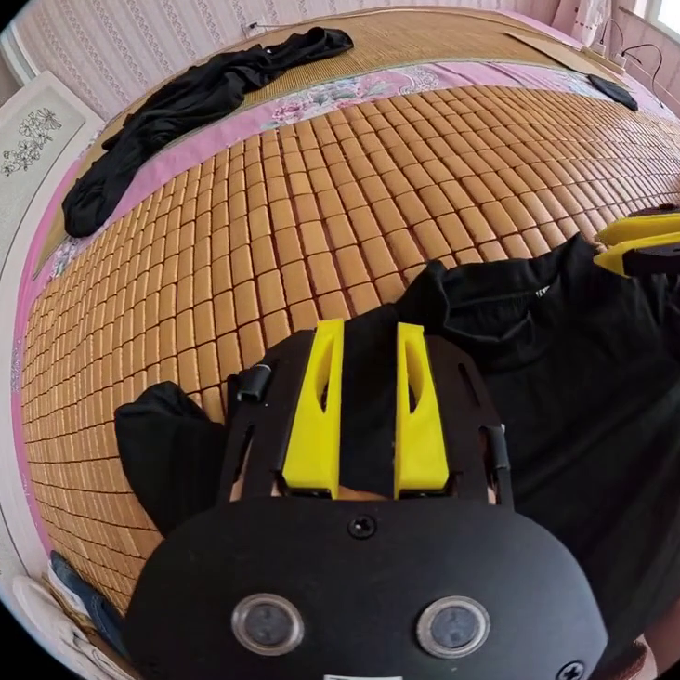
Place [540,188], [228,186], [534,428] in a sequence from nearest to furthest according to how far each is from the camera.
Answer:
[534,428] < [540,188] < [228,186]

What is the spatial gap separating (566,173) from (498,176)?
141mm

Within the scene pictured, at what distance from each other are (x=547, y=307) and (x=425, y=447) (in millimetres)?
247

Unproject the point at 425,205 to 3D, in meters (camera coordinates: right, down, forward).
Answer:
(0.107, -0.171, 0.293)

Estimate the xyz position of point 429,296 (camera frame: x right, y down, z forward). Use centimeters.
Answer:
(8.3, -4.0, 23.2)

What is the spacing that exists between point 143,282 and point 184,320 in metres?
0.141

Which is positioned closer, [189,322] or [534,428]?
[534,428]

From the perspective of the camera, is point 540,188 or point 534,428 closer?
point 534,428

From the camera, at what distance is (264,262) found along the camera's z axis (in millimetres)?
315

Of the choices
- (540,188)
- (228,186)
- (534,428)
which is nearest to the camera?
(534,428)

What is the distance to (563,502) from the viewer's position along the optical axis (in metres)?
0.158

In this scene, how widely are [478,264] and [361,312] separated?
0.440 feet

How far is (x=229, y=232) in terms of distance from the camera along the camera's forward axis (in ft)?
1.129

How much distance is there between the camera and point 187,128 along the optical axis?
486 mm

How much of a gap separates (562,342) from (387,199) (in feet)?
0.893

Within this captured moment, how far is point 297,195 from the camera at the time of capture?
0.339m

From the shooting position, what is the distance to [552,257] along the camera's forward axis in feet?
0.731

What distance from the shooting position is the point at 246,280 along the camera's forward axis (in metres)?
0.315

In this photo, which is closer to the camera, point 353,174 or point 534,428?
point 534,428

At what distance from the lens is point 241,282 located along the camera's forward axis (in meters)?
0.316

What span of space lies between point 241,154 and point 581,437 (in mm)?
657

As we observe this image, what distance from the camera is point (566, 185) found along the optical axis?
255 millimetres

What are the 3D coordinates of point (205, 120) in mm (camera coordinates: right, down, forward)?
(-370, -548, 478)
